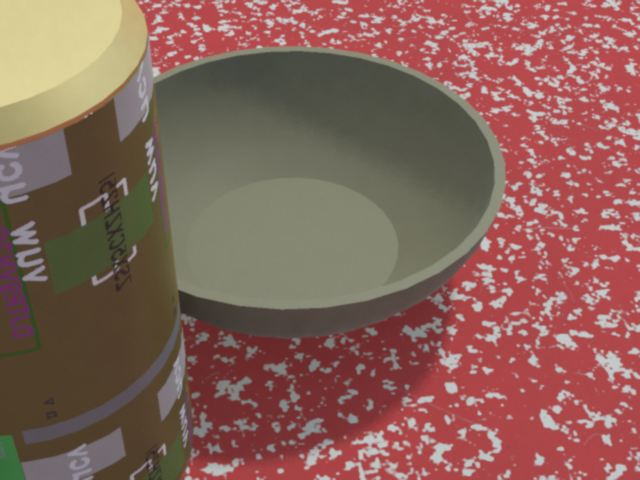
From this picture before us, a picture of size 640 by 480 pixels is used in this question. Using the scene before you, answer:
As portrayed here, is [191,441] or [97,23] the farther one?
[191,441]

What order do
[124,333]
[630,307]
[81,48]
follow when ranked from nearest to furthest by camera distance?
1. [81,48]
2. [124,333]
3. [630,307]

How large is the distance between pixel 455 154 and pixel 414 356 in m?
0.067

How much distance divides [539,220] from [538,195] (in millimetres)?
13

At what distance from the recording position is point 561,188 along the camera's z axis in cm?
33.8

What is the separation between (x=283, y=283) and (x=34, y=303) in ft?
0.411

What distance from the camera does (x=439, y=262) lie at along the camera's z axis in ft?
0.841

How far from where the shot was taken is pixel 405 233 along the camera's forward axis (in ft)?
1.022

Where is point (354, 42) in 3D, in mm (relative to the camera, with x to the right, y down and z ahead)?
(14, -79, 406)

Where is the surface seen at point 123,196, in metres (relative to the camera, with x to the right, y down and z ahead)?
(-0.035, -0.008, 0.180)

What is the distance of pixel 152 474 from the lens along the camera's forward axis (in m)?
0.229

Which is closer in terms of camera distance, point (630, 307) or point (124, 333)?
point (124, 333)

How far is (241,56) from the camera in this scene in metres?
0.329

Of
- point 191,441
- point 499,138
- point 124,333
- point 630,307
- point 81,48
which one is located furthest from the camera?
point 499,138

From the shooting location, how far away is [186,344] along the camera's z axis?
0.932 ft

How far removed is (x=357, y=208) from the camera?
0.323 metres

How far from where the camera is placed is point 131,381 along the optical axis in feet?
0.677

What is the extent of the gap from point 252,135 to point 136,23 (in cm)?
15.6

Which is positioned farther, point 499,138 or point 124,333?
point 499,138

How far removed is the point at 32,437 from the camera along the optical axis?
200mm

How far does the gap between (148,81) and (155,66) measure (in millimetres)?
217

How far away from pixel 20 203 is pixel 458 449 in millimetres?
139

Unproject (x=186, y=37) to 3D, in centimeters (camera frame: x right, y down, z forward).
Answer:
(-5.4, -8.1, 40.8)
